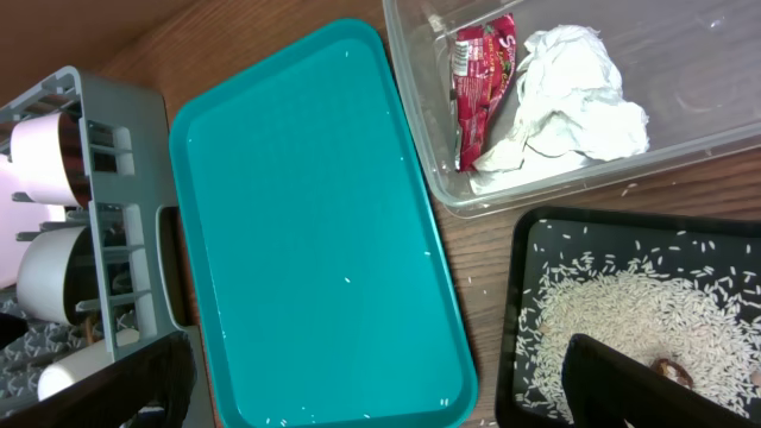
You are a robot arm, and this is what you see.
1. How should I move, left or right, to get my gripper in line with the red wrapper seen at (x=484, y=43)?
right
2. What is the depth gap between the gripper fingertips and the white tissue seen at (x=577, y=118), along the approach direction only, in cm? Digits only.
22.7
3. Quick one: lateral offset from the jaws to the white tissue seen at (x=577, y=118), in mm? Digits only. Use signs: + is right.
152
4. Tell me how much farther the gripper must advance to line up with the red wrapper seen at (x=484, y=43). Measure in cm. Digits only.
29.2
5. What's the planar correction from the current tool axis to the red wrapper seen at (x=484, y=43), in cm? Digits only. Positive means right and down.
[9.1, -6.6]
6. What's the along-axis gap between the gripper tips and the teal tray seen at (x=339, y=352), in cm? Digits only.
22.9
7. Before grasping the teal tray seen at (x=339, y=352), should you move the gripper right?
No
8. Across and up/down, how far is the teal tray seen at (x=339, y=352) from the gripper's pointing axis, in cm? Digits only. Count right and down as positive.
[-4.0, 22.5]
